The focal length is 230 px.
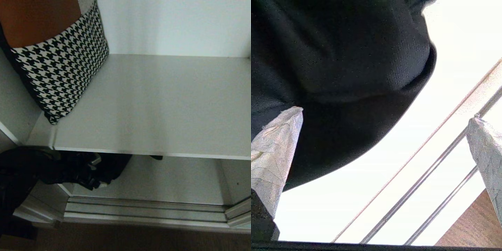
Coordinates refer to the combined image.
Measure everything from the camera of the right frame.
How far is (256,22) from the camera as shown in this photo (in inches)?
5.47

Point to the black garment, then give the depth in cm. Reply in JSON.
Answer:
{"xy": [280, 52], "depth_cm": 14.1}

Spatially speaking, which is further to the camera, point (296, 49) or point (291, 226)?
point (291, 226)

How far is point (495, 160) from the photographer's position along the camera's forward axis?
0.292ft

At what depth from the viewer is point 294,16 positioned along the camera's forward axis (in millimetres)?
138

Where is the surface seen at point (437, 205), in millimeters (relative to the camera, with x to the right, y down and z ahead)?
(70, 93, 264)

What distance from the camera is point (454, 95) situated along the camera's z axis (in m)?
0.265

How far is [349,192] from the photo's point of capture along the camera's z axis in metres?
0.244

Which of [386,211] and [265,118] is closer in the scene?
[265,118]

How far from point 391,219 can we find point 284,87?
0.186 metres

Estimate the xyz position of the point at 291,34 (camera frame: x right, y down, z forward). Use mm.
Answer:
(-53, -56, 138)

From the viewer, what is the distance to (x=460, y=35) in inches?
10.44

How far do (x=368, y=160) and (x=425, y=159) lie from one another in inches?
2.58

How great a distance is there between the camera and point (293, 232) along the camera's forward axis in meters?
0.232

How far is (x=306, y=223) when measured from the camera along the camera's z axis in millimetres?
235

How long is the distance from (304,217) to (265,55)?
0.556 ft

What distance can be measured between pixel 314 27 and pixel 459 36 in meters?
0.189
